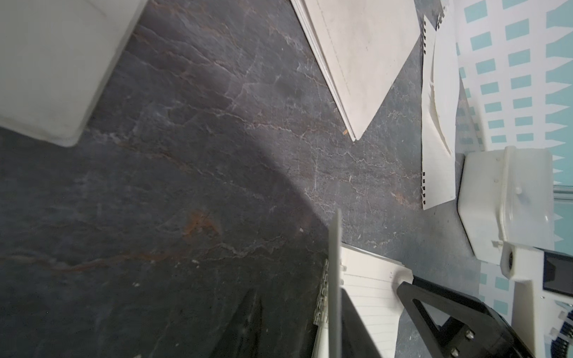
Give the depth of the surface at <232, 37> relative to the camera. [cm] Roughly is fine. The camera is 13 cm from the surface at <232, 37>.
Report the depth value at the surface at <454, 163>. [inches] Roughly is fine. Approximately 17 in.
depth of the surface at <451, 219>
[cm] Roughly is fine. The surface at <451, 219> sits about 44 cm away.
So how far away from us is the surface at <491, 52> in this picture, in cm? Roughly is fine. Roughly 45 cm from the viewpoint.
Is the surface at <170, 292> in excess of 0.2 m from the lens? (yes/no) No.
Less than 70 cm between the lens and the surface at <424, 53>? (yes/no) Yes.
